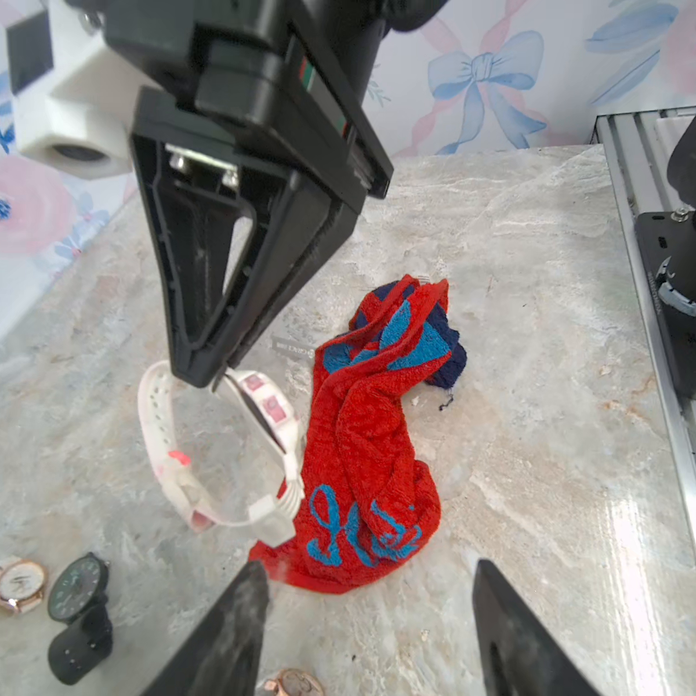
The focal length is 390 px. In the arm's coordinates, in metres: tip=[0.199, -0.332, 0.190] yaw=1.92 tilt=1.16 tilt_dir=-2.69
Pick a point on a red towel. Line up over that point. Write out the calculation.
Red towel: at (369, 515)
Going straight down, the gripper lands at: (438, 643)
Offset right in the picture ≈ -0.034 m
Offset up in the picture ≈ 0.061 m
Picture right, in the arm's axes = (cos(yaw), sin(yaw)) = (cos(1.92), sin(1.92)) = (-0.342, 0.940)
Picture up, in the arm's axes = (-sin(yaw), cos(yaw)) = (-0.940, -0.342)
Move = offset right * picture right + offset up * picture up = -0.034 * (-0.342, 0.940) + 0.061 * (-0.940, -0.342) = (-0.046, -0.053) m
New position = tip + move = (0.199, -0.332) + (-0.046, -0.053) = (0.153, -0.385) m
Distance to move = sqrt((-0.046)^2 + (-0.053)^2) = 0.070 m
Lined up before the move (within 0.02 m)? 0.070 >= 0.02, so no
